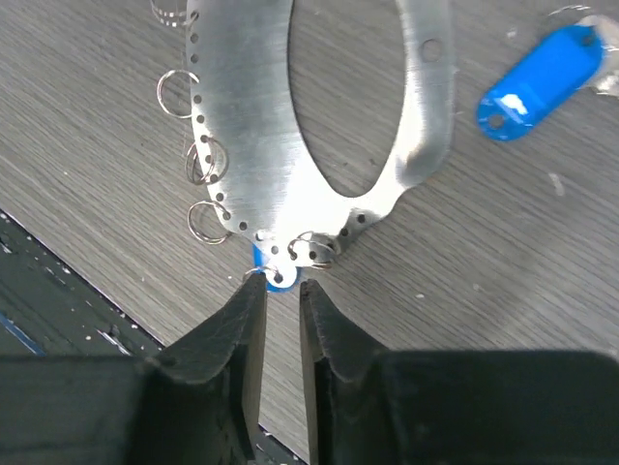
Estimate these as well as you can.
[INFO] pixel (116, 58) distance from lens: 8in.
[INFO] pixel (321, 65) distance from lens: 7in.
[INFO] pixel (563, 252) distance from lens: 7in.
[INFO] pixel (554, 244) distance from lens: 7in.
[INFO] pixel (136, 264) distance from lens: 9in.
[INFO] pixel (7, 330) distance from lens: 10in.
[INFO] pixel (109, 171) observed depth: 9in.
